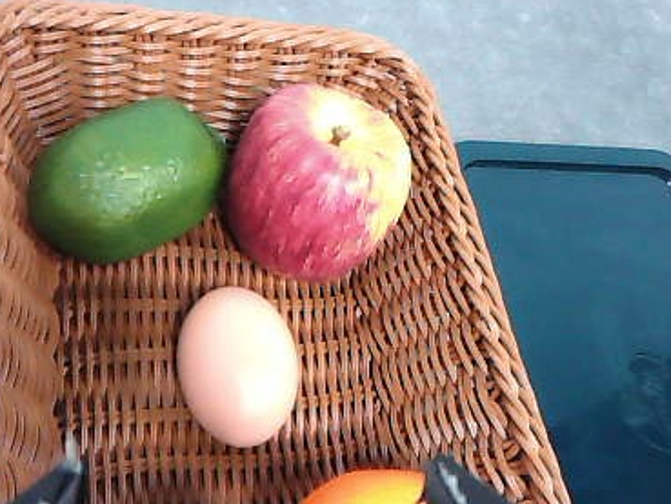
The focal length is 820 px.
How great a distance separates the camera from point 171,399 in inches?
12.17

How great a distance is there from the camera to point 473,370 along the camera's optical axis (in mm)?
318

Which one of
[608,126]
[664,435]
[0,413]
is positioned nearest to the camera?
[0,413]

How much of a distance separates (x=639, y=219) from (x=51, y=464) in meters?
0.336

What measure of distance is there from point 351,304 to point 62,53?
0.518ft

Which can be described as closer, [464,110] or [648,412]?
[648,412]

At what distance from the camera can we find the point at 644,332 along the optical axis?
0.425 m

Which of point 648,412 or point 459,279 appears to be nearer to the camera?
point 459,279

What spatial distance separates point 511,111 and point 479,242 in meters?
0.166

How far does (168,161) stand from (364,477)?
0.433ft

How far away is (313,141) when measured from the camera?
0.306 meters

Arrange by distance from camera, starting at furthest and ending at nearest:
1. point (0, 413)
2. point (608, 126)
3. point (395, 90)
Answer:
point (608, 126) → point (395, 90) → point (0, 413)

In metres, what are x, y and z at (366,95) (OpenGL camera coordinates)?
(0.014, 0.070, -0.376)

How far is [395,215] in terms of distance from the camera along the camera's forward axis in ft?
1.074

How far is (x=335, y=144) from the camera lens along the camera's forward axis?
309 millimetres

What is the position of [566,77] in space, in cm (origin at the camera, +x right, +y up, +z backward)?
(13.6, 10.3, -51.1)

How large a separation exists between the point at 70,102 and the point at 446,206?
0.160 meters

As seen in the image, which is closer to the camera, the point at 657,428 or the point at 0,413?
the point at 0,413

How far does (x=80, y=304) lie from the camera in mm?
314

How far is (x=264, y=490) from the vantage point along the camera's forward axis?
30.6 centimetres

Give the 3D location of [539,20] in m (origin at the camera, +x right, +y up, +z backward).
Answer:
(0.124, 0.142, -0.530)

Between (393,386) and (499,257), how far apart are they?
10.9 centimetres

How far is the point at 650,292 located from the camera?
0.441 meters
